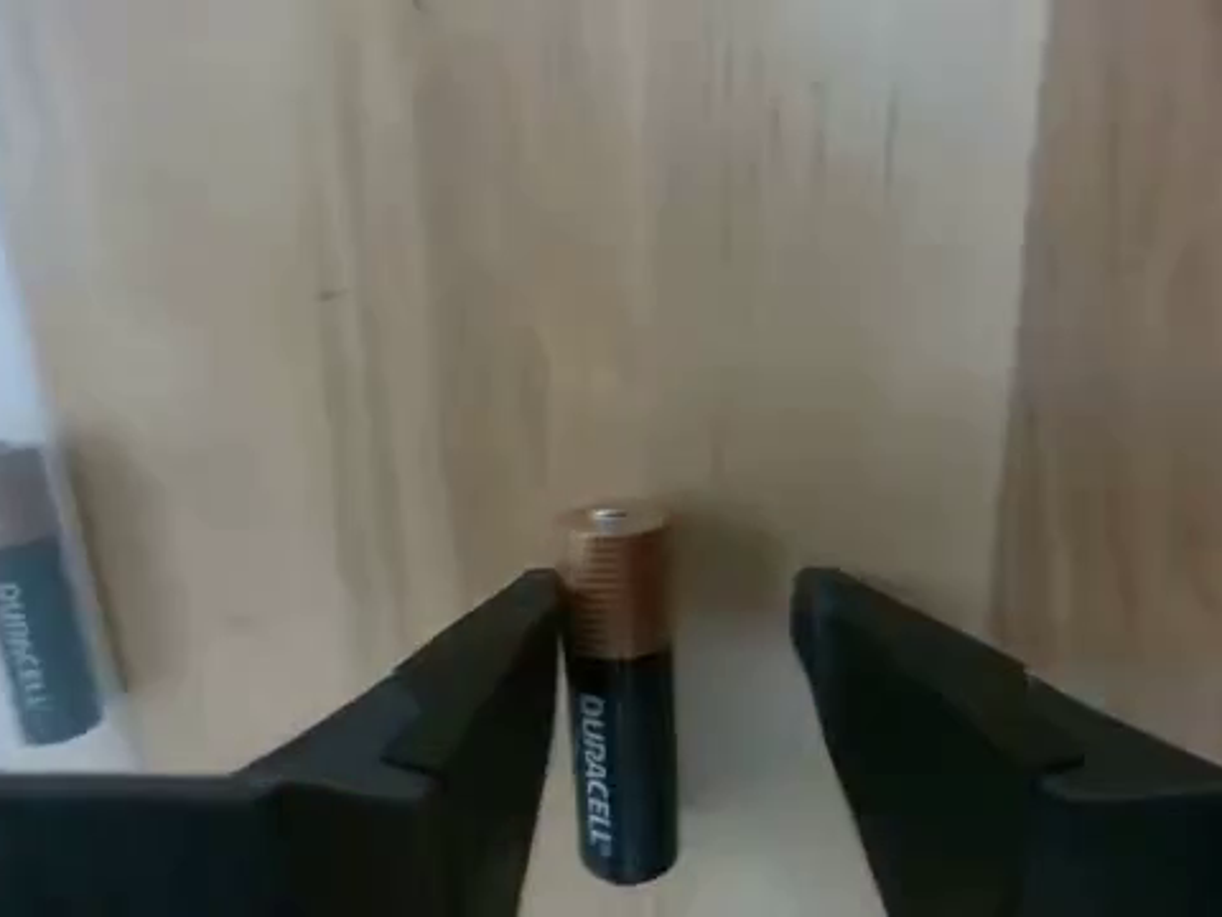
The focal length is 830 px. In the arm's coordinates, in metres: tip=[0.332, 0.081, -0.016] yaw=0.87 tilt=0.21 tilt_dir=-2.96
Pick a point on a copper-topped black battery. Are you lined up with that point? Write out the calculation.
Copper-topped black battery: pixel (617, 694)
Going straight down, the gripper lands at: (697, 608)
Error right in the picture ≈ -0.009 m
Error up in the picture ≈ -0.004 m
Picture right, in the arm's axes = (cos(yaw), sin(yaw)) = (cos(0.87), sin(0.87)) = (0.645, 0.764)
Picture up, in the arm's axes = (-sin(yaw), cos(yaw)) = (-0.764, 0.645)
Move = error right × picture right + error up × picture up = -0.009 × (0.645, 0.764) + (-0.004) × (-0.764, 0.645) = (-0.003, -0.009) m
Goal = tip + move = (0.332, 0.081) + (-0.003, -0.009) = (0.329, 0.072) m
Distance to move = √((-0.003)² + (-0.009)²) = 0.009 m
Lined up (within 0.02 m)? 0.009 < 0.02, so yes
